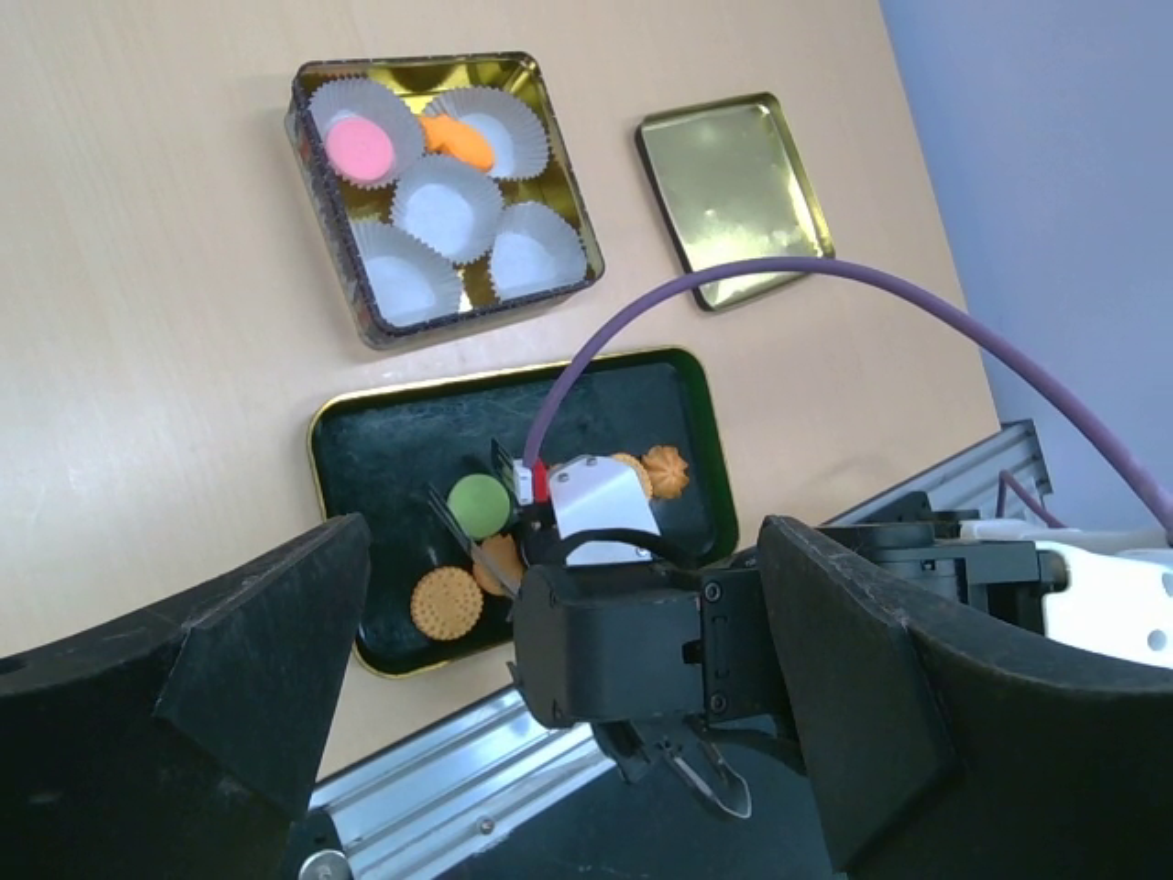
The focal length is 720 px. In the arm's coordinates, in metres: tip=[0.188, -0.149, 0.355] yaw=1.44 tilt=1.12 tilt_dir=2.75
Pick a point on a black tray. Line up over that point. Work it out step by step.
Black tray: at (389, 440)
Where the gripper would land: (323, 554)
Gap right in the picture ≈ 0.038 m
Gap up in the picture ≈ 0.075 m
Picture right, in the arm's axes = (cos(yaw), sin(yaw)) = (cos(1.44), sin(1.44)) = (0.130, 0.991)
Picture up, in the arm's axes = (-sin(yaw), cos(yaw)) = (-0.991, 0.130)
Move = gap right * picture right + gap up * picture up = 0.038 * (0.130, 0.991) + 0.075 * (-0.991, 0.130) = (-0.069, 0.047) m
Goal = tip + move = (0.188, -0.149) + (-0.069, 0.047) = (0.119, -0.102) m
Length of the move = sqrt((-0.069)^2 + 0.047^2) = 0.083 m
Lined up to begin with (within 0.02 m)? 0.083 >= 0.02, so no
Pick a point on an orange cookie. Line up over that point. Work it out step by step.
Orange cookie: at (446, 600)
Where the gripper would land: (323, 554)
Gap right in the picture ≈ 0.077 m
Gap up in the picture ≈ -0.030 m
Picture right, in the arm's axes = (cos(yaw), sin(yaw)) = (cos(1.44), sin(1.44)) = (0.130, 0.991)
Picture up, in the arm's axes = (-sin(yaw), cos(yaw)) = (-0.991, 0.130)
Move = gap right * picture right + gap up * picture up = 0.077 * (0.130, 0.991) + (-0.030) * (-0.991, 0.130) = (0.040, 0.072) m
Goal = tip + move = (0.188, -0.149) + (0.040, 0.072) = (0.228, -0.077) m
Length of the move = sqrt(0.040^2 + 0.072^2) = 0.082 m
Lined up to begin with (within 0.02 m)? 0.082 >= 0.02, so no
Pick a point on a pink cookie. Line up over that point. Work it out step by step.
Pink cookie: at (360, 151)
Where the gripper would land: (323, 554)
Gap right in the picture ≈ 0.005 m
Gap up in the picture ≈ 0.262 m
Picture right, in the arm's axes = (cos(yaw), sin(yaw)) = (cos(1.44), sin(1.44)) = (0.130, 0.991)
Picture up, in the arm's axes = (-sin(yaw), cos(yaw)) = (-0.991, 0.130)
Move = gap right * picture right + gap up * picture up = 0.005 * (0.130, 0.991) + 0.262 * (-0.991, 0.130) = (-0.259, 0.039) m
Goal = tip + move = (0.188, -0.149) + (-0.259, 0.039) = (-0.071, -0.110) m
Length of the move = sqrt((-0.259)^2 + 0.039^2) = 0.262 m
Lined up to begin with (within 0.02 m)? 0.262 >= 0.02, so no
